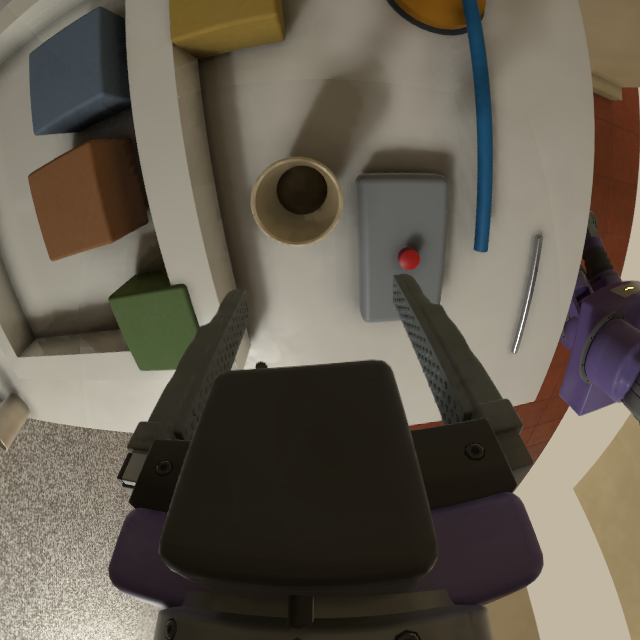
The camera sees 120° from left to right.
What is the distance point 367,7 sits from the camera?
0.16 metres

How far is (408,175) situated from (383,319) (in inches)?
5.32

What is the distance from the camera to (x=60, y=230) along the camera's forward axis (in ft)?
0.64

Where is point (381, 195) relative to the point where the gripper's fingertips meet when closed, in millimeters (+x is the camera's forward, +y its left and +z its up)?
(62, -50, 86)

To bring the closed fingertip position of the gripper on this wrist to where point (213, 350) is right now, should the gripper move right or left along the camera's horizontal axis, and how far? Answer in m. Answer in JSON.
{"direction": "left", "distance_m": 0.042}

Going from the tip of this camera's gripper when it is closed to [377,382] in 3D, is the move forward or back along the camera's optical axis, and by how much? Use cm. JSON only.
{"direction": "back", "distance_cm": 12.3}

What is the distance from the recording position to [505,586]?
0.03 meters

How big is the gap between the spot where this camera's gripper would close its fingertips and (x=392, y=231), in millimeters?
115

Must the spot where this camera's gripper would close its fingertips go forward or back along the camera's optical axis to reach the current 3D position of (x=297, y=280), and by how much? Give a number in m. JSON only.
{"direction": "forward", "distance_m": 0.132}

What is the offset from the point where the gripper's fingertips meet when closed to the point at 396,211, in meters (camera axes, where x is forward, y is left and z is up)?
(0.068, -0.063, 0.075)

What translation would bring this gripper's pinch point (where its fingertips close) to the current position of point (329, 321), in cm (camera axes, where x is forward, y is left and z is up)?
(15.7, -1.0, -1.5)

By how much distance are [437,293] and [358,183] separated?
126mm

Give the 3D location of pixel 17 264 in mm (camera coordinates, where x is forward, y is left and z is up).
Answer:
(269, 415, 76)

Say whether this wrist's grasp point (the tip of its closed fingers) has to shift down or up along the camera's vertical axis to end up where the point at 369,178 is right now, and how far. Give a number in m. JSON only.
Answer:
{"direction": "up", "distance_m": 0.099}

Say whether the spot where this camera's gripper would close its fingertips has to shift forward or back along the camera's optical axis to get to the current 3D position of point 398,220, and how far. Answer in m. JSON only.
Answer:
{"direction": "forward", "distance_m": 0.072}

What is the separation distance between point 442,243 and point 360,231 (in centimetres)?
7.4

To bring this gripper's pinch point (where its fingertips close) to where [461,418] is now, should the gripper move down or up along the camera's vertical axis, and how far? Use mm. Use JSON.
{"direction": "down", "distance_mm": 42}

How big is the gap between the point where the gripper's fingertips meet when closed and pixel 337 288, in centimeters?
13.9

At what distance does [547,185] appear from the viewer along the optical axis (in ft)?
0.79

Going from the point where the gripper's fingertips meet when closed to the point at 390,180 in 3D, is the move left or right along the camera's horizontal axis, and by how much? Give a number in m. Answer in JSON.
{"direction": "right", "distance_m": 0.057}
